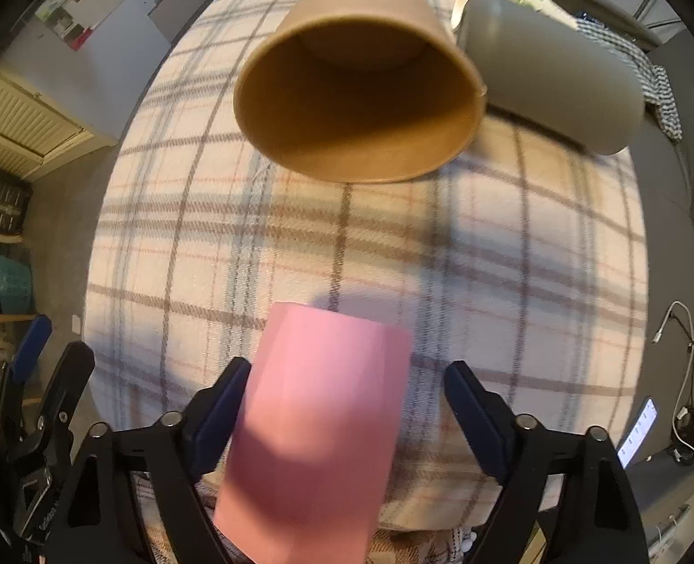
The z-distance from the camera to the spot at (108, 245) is 14 centimetres.
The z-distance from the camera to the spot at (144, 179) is 14 centimetres.
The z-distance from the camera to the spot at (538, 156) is 12 centimetres.
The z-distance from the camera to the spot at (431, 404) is 12 centimetres.
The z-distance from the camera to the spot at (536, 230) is 12 centimetres.
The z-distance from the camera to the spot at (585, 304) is 11 centimetres.
